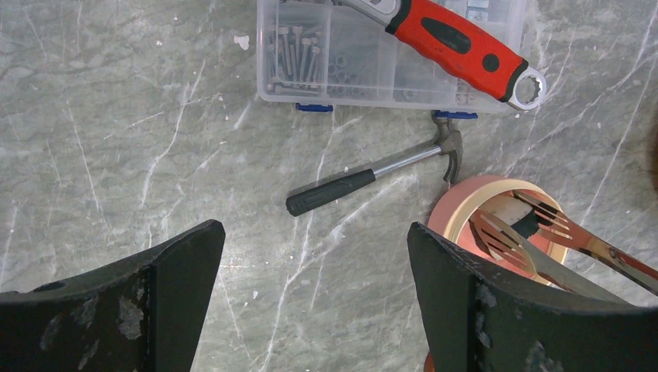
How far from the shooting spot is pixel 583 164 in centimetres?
34.1

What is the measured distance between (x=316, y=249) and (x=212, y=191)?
0.108 meters

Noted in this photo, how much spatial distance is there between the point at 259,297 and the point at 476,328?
10.38 inches

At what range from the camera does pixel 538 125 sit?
323 mm

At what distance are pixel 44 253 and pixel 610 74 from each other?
54.2cm

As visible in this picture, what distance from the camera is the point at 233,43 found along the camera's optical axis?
0.267 m

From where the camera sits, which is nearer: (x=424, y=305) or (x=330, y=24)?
(x=424, y=305)

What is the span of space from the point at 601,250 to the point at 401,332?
0.639ft

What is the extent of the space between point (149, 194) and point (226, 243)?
77 millimetres

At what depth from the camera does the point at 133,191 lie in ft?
0.913

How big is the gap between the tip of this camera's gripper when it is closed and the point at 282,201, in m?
0.154

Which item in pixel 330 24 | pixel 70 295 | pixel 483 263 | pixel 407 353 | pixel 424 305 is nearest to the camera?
pixel 70 295

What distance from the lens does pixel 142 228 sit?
286 millimetres

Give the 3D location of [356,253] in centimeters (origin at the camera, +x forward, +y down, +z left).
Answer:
(32.1, 6.2, -2.7)

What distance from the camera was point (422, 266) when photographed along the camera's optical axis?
0.126 m

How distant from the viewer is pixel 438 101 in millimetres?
260

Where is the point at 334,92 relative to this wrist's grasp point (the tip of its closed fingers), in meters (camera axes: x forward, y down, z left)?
(0.098, -0.088, -0.011)

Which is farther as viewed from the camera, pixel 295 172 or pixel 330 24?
pixel 295 172

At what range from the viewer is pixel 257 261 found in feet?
1.008

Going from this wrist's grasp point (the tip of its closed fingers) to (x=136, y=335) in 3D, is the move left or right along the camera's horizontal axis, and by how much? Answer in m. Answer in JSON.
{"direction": "left", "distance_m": 0.041}

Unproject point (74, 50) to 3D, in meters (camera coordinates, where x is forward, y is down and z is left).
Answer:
(0.251, -0.104, 0.192)

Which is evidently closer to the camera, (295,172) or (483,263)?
(483,263)

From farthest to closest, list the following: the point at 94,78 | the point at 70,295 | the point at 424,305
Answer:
the point at 94,78 → the point at 424,305 → the point at 70,295

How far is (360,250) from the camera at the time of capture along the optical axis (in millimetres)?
321

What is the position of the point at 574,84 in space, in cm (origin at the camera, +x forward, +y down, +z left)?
(32.1, -10.0, -23.9)

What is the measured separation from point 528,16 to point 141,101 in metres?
0.343

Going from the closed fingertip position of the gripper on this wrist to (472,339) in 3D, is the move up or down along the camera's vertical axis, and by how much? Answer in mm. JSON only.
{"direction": "down", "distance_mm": 21}
